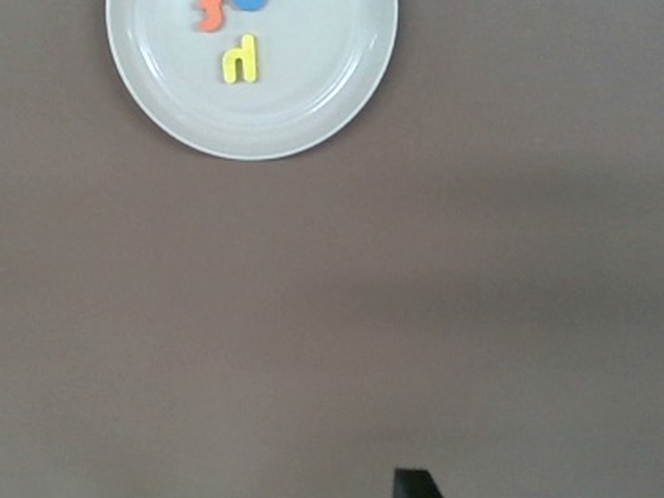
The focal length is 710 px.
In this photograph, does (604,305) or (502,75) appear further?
(604,305)

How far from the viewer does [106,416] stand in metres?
0.596

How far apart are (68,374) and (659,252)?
1.597ft

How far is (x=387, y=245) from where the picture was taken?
562 millimetres

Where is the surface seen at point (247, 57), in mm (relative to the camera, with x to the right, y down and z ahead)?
(-60, -136, 493)

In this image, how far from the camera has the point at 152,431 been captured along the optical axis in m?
0.605

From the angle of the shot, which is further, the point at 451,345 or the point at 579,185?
the point at 451,345

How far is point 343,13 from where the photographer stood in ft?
1.614

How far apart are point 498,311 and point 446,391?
0.083m

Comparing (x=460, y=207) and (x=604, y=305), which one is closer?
(x=460, y=207)

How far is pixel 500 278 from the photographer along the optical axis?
0.580m

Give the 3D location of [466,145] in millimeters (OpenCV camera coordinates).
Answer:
(98, -78, 539)

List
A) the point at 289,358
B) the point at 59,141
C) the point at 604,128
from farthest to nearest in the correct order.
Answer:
the point at 289,358 → the point at 604,128 → the point at 59,141

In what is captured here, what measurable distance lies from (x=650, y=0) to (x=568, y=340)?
264 millimetres

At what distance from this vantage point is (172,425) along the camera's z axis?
60.4 centimetres

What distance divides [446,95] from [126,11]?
23.5 centimetres

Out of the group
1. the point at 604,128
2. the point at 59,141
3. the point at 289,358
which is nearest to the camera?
the point at 59,141

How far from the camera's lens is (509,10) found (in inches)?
20.00

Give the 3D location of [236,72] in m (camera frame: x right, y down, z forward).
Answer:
(-0.069, -0.127, 0.500)

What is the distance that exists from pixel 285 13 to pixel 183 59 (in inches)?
3.11

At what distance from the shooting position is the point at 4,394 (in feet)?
1.903

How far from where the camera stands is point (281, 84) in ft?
1.659

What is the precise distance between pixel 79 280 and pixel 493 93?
348 millimetres
